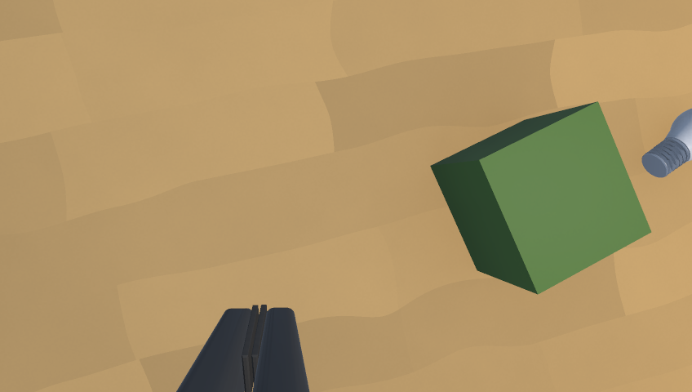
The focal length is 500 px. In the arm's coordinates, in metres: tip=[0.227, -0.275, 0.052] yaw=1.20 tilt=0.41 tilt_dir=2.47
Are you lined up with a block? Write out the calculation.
Block: pixel (543, 198)
Where the gripper would land: (260, 275)
Offset right in the picture ~ 0.086 m
Offset up in the picture ~ 0.028 m
Picture right, in the arm's axes = (cos(yaw), sin(yaw)) = (cos(1.20), sin(1.20)) = (0.362, 0.932)
Picture up, in the arm's axes = (-sin(yaw), cos(yaw)) = (-0.932, 0.362)
Move = offset right * picture right + offset up * picture up = 0.086 * (0.362, 0.932) + 0.028 * (-0.932, 0.362) = (0.005, 0.090) m
New position = tip + move = (0.227, -0.275) + (0.005, 0.090) = (0.232, -0.185) m
Distance to move = sqrt(0.005**2 + 0.090**2) = 0.090 m
Lined up (within 0.02 m)? 0.090 >= 0.02, so no
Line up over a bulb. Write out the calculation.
Bulb: pixel (672, 148)
Where the gripper would land: (260, 275)
Offset right in the picture ~ 0.159 m
Offset up in the picture ~ 0.047 m
Picture right, in the arm's axes = (cos(yaw), sin(yaw)) = (cos(1.20), sin(1.20)) = (0.362, 0.932)
Picture up, in the arm's axes = (-sin(yaw), cos(yaw)) = (-0.932, 0.362)
Move = offset right * picture right + offset up * picture up = 0.159 * (0.362, 0.932) + 0.047 * (-0.932, 0.362) = (0.014, 0.165) m
New position = tip + move = (0.227, -0.275) + (0.014, 0.165) = (0.241, -0.110) m
Distance to move = sqrt(0.014**2 + 0.165**2) = 0.166 m
Lined up already (within 0.02 m)? 0.166 >= 0.02, so no
